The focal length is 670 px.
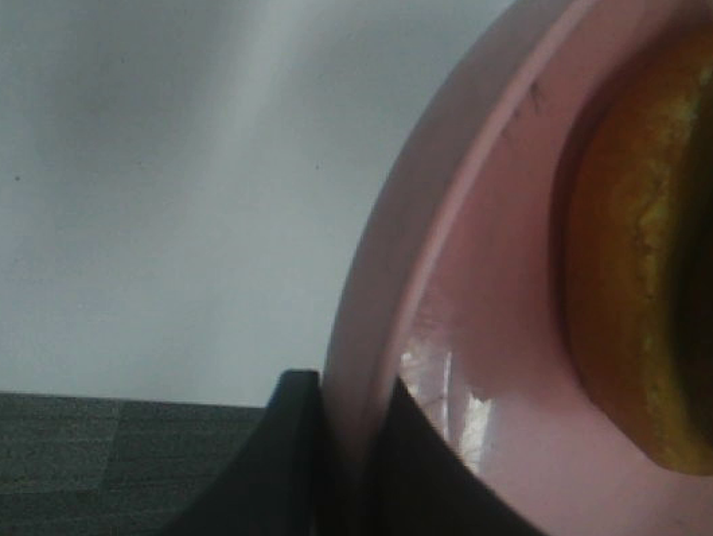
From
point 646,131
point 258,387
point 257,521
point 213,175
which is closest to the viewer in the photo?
point 257,521

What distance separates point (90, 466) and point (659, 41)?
1.100m

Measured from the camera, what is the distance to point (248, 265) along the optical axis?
261mm

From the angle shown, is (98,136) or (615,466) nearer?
(615,466)

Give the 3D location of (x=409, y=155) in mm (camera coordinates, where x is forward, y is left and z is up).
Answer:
(105, -8, 18)

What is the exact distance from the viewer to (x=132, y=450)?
1.102 metres

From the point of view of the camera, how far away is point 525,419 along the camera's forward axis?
147 millimetres

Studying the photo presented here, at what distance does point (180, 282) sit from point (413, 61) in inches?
5.38

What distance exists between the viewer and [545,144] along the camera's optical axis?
0.134 meters

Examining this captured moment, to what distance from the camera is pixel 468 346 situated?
13.5cm

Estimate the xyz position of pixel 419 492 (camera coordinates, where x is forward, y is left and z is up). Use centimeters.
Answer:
(7.9, -0.7, -2.6)

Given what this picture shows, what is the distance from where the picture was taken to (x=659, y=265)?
0.414 ft

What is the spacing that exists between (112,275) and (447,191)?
0.167m

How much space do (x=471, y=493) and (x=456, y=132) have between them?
0.048 metres

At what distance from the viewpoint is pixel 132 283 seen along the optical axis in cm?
23.3

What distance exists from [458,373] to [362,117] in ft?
0.552

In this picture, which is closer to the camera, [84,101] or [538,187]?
[538,187]

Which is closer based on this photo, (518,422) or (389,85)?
(518,422)

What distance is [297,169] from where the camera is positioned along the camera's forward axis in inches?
10.42

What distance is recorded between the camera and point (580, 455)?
0.513 feet

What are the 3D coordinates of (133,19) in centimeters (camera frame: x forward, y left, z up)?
(21.1, 7.1, 7.9)

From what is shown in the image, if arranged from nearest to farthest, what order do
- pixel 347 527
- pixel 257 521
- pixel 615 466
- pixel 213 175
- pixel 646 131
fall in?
pixel 257 521 < pixel 347 527 < pixel 646 131 < pixel 615 466 < pixel 213 175
